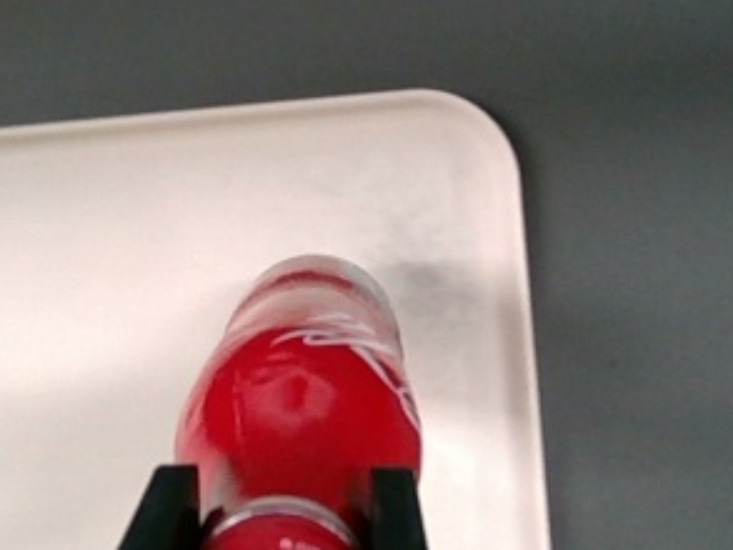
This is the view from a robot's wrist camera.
**Question:** dist the bottle seen at (298, 406) to the spot at pixel (1, 533)?
**Answer:** 247mm

**Question:** Which one is more distant from the lens: the bottle seen at (298, 406) or the spot at pixel (444, 151)?
**Answer:** The spot at pixel (444, 151)

**Question:** From the camera, how far is the spot at pixel (491, 138)?
**Answer:** 342mm

